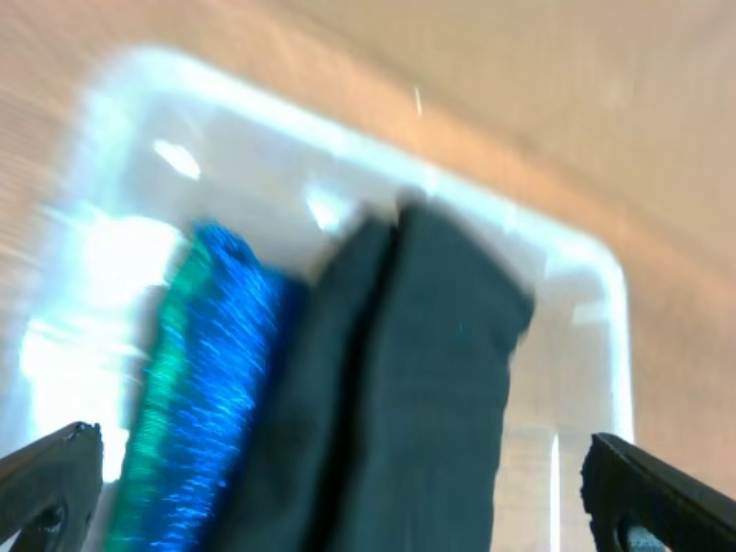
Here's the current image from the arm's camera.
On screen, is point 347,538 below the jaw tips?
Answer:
Yes.
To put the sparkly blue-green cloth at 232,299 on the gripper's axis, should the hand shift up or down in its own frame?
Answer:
Down.
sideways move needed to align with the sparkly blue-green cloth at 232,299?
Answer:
Left 5.9 cm.
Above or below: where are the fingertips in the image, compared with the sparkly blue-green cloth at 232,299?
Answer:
Below.
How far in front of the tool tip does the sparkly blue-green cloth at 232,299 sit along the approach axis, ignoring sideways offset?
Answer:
Approx. 16.7 cm.
